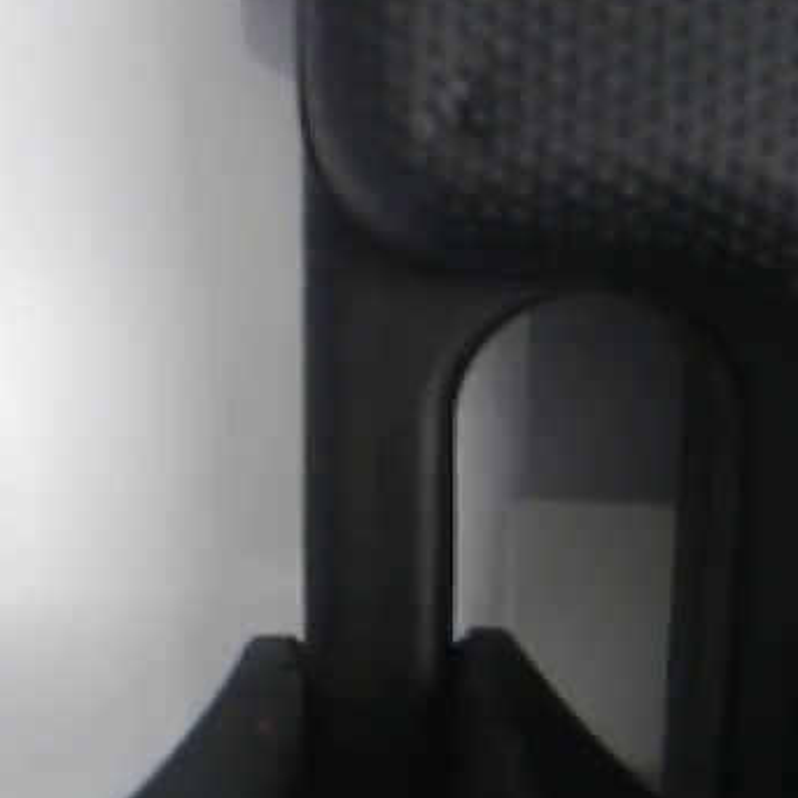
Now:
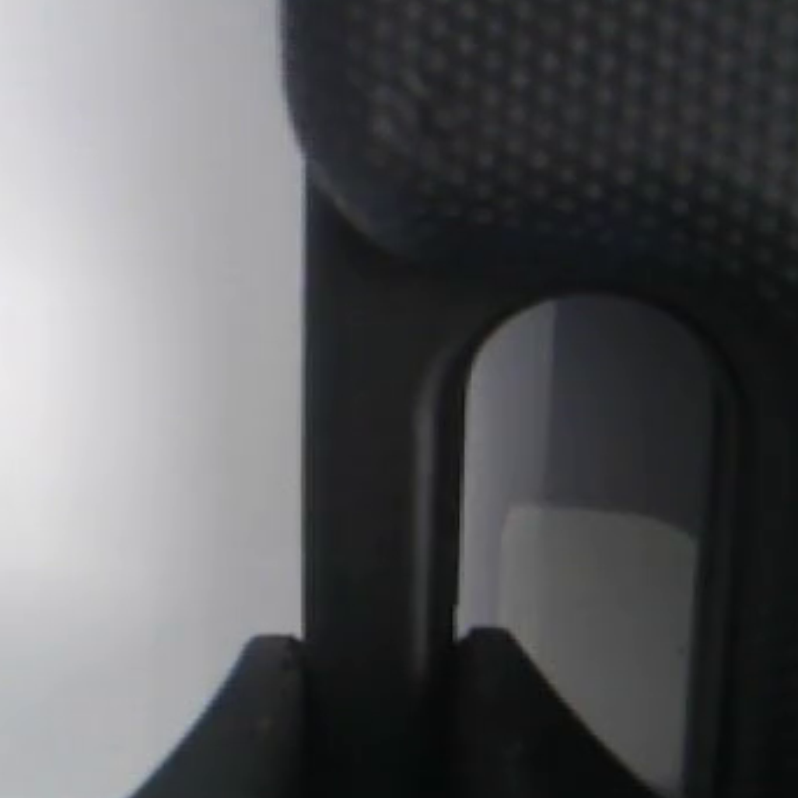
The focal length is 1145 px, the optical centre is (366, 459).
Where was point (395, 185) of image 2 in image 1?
moved
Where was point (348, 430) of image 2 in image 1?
moved
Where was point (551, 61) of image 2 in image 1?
moved
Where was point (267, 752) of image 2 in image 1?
on the gripper
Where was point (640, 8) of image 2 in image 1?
moved
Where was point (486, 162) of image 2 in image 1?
moved
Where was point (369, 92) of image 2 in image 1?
moved
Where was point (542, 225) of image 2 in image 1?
moved
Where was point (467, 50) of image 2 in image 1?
moved
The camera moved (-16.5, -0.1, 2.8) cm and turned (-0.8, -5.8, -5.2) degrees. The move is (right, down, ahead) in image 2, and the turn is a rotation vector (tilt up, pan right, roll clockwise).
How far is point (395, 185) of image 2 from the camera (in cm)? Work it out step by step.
Match in image 1: it moved, so can't triangulate
Estimated depth ≈ 8.5 cm
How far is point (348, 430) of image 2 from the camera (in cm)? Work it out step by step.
Match in image 1: it moved, so can't triangulate
Estimated depth ≈ 9.9 cm
